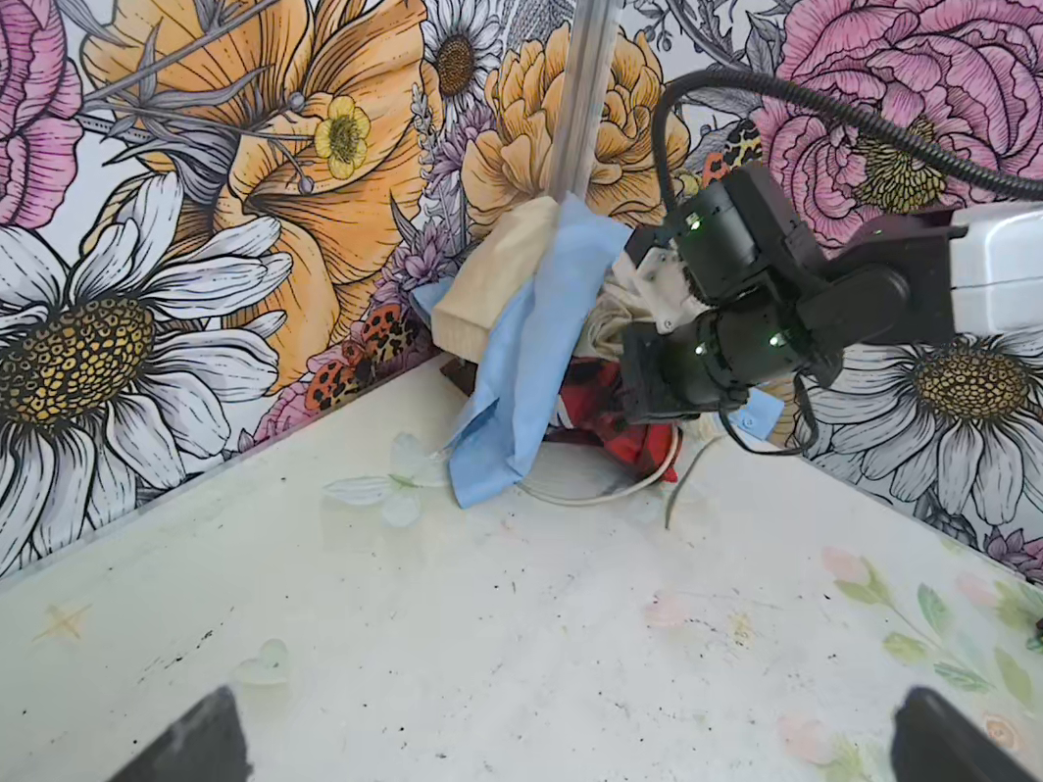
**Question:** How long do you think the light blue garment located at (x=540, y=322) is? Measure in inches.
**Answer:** I make the light blue garment located at (x=540, y=322) about 10.8 inches.

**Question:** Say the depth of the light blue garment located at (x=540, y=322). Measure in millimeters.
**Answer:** Maybe 569 millimeters.

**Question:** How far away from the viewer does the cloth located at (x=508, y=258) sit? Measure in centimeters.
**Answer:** Around 61.3 centimeters.

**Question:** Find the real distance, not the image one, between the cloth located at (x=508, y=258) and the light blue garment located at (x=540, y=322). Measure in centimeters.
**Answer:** That's roughly 8.0 centimeters.

